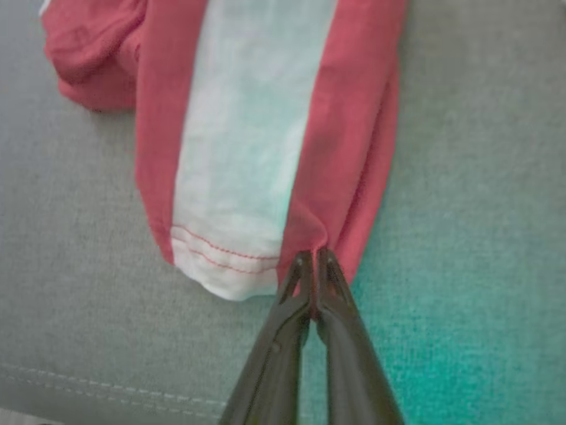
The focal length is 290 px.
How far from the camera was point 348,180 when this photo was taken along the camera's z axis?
104 mm

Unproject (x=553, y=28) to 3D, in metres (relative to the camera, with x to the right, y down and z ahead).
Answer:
(0.116, -0.080, 0.115)

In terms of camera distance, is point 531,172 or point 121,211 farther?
point 121,211

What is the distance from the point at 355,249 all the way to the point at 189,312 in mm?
72

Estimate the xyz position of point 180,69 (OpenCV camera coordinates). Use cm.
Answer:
(-3.4, -4.7, 10.3)

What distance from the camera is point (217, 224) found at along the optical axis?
0.102 meters

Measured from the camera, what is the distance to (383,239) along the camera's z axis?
0.105 metres

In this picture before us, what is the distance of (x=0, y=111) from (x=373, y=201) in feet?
0.776

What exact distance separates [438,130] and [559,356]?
8.9cm

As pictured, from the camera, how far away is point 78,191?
15.4 cm

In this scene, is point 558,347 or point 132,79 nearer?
point 558,347

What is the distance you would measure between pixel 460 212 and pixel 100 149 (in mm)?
170

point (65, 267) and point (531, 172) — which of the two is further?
point (65, 267)

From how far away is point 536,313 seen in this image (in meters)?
0.084

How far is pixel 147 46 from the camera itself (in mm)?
105

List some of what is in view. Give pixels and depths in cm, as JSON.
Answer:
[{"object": "garment", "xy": [358, 118], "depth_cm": 10.3}, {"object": "green glow", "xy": [463, 330], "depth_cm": 9.0}]

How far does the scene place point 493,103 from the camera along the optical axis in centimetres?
11.0

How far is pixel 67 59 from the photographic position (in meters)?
0.138
